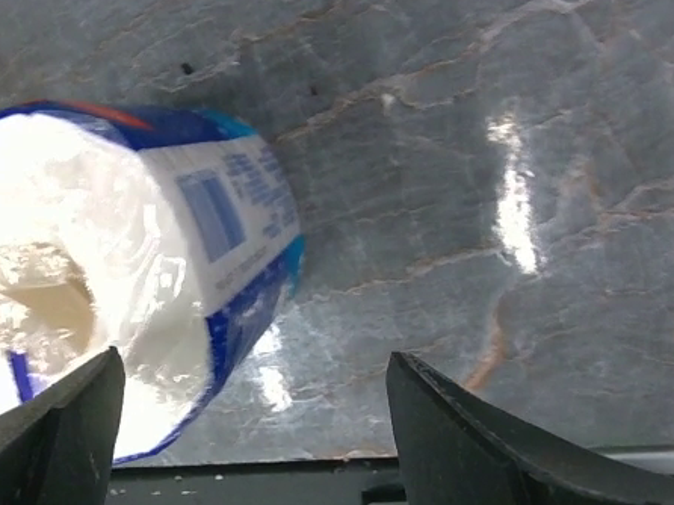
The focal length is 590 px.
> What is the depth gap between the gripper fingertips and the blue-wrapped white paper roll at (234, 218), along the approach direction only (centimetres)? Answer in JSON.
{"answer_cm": 4.3}
